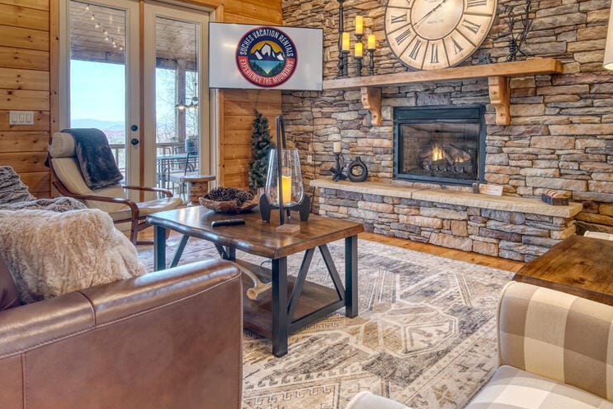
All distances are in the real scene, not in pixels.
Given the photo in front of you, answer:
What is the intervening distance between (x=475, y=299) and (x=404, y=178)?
5.90ft

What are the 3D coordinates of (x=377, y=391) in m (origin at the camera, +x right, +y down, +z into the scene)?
(0.32, 0.74, 1.94)

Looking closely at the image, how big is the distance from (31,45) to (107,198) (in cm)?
148

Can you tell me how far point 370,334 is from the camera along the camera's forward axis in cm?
240

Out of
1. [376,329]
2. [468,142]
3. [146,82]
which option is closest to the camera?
[376,329]

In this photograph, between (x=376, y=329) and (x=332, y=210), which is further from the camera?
(x=332, y=210)

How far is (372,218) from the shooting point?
4.47 m

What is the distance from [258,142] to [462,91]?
249cm

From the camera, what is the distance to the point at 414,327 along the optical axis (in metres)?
2.44

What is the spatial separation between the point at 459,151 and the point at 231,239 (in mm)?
2550

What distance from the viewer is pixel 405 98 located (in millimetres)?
4215

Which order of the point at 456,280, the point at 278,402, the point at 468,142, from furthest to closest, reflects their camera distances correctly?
the point at 468,142 > the point at 456,280 > the point at 278,402

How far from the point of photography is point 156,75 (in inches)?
185

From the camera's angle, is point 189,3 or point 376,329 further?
point 189,3

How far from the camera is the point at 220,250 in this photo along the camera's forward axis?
2.80 m

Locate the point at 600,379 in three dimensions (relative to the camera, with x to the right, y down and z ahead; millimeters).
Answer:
(767, 440, 1128)

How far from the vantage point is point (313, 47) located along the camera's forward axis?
15.9ft

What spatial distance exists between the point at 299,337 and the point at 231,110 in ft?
11.2

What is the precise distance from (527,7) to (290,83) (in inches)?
104

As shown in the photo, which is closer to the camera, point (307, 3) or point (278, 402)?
point (278, 402)

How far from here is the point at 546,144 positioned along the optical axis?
3.28 m

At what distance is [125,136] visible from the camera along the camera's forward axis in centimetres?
461

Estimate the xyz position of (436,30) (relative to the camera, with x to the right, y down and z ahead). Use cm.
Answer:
(124, -164, 380)
